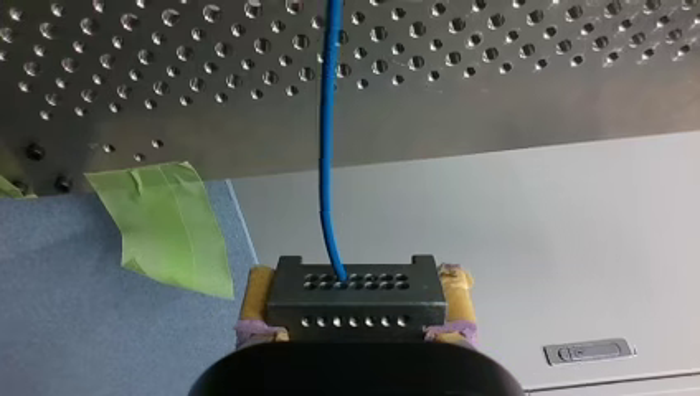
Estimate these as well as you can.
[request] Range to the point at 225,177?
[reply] around 33.1 centimeters
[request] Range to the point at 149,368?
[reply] around 53.9 centimeters
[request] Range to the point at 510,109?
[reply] around 30.1 centimeters
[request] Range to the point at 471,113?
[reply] around 30.1 centimeters
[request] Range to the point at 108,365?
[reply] around 52.7 centimeters
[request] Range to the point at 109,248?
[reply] around 39.9 centimeters
